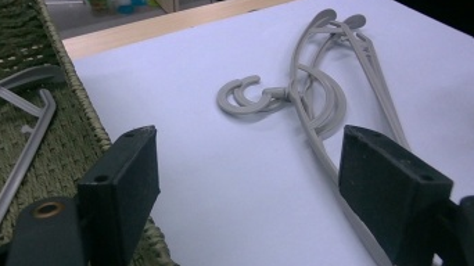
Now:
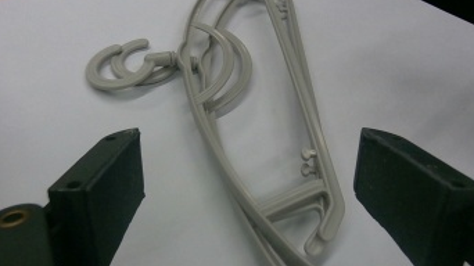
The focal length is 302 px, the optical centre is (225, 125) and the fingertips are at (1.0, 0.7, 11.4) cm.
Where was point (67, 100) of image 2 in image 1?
[206, 121]
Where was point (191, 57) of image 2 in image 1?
[298, 92]
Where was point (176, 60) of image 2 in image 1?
[289, 94]
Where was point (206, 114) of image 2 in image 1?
[317, 137]
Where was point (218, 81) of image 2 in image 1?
[324, 110]
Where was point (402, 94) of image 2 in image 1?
out of view
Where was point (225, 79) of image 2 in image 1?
[326, 110]
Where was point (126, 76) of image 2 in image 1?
[249, 105]
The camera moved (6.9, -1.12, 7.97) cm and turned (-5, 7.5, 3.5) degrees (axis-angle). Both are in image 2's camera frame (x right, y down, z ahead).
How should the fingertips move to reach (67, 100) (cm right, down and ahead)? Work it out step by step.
Match in image 1: (206, 121)
Lens distortion: small
Corrected for the turn = (206, 121) rotated by (5, -7.5, -3.5) degrees = (165, 97)
Shift in x = 165 - 67 = 98 px
Pixels from centre = 165 - 225 = -60 px
Depth = (focal length · move right - pixels from centre · move ahead) / shift = (302 · 6.9 - (-60) · 7.97) / 98 = (2083.8 - (-478.2)) / 98 = 2562 / 98 = 26.1 cm
Right of the camera ≈ -13.8 cm
Down from the camera ≈ -2.2 cm
Offset = (right, down, depth) - fingertips = (-13.8, -2.2, 26.1) - (1.0, 0.7, 11.4) = (-14.8, -2.9, 14.7) cm
Between the fingers? no
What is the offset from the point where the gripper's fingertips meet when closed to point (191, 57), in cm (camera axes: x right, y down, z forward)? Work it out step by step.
Match in image 1: (298, 92)
Lens distortion: small
Corrected for the turn = (298, 92) rotated by (5, -7.5, -3.5) degrees = (255, 63)
Shift in x = 255 - 191 = 64 px
Pixels from centre = 255 - 225 = 30 px
Depth = (focal length · move right - pixels from centre · move ahead) / shift = (302 · 6.9 - 30 · 7.97) / 64 = (2083.8 - 239.1) / 64 = 1844.7 / 64 = 28.8 cm
Right of the camera = (x - centre x) · depth / focal length = (191 - 225) · 28.8 / 302 = -3.2 cm
Down from the camera = (y - centre y) · depth / focal length = (57 - 125) · 28.8 / 302 = -6.5 cm
Offset = (right, down, depth) - fingertips = (-3.2, -6.5, 28.8) - (1.0, 0.7, 11.4) = (-4.2, -7.2, 17.4) cm
Between the fingers? no
